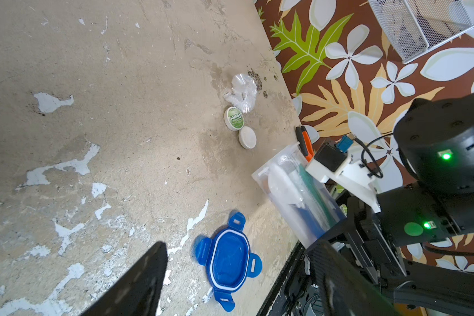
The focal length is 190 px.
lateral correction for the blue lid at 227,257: left
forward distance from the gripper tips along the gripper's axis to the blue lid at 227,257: 12.9 cm
